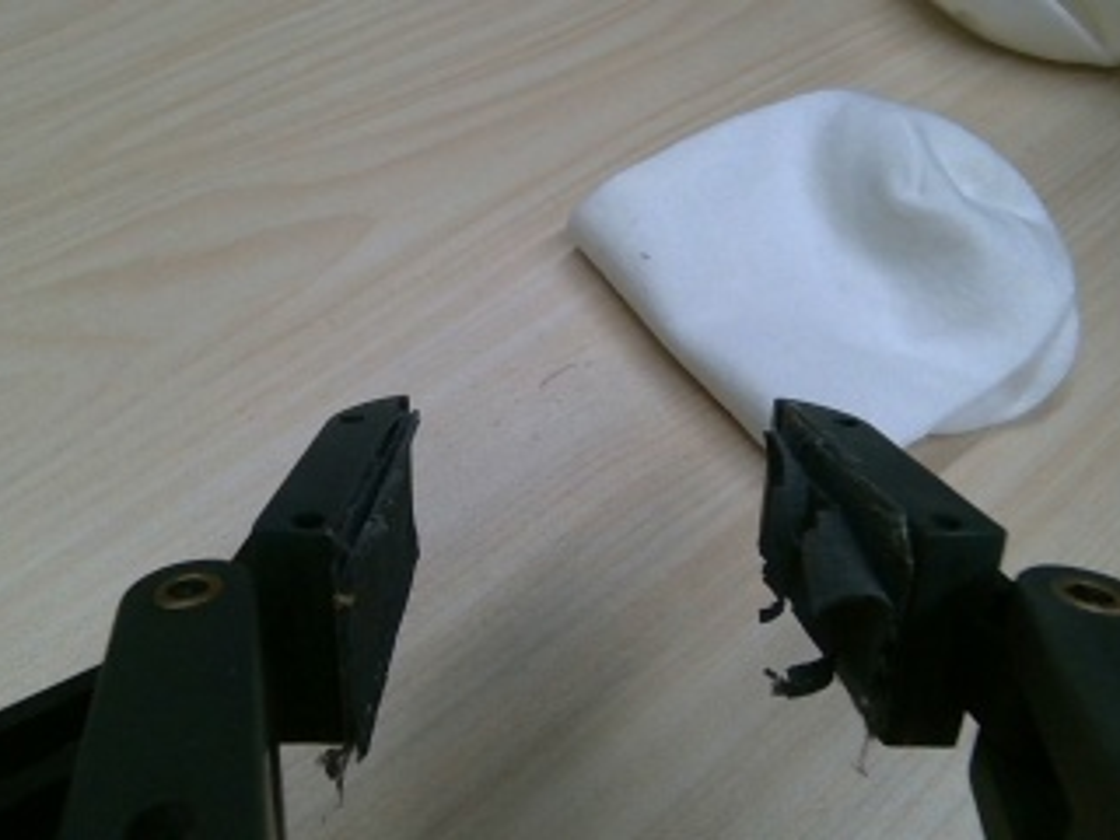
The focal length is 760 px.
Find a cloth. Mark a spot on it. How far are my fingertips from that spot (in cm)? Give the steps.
Where the fingertips would meet: at (593, 470), depth ≈ 11.4 cm
Cloth: at (831, 250), depth ≈ 16.2 cm
Ahead = object depth - fingertip depth = 16.2 - 11.4 = 4.8 cm
Right of the fingertips ≈ 5.5 cm
Down from the fingertips ≈ -4.4 cm
Total distance = sqrt(ahead^2 + right^2 + down^2) = sqrt(4.8^2 + 5.5^2 + (-4.4)^2) = 8.5 cm
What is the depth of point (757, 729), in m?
0.123
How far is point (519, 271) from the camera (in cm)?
17.0
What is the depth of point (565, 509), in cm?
14.0
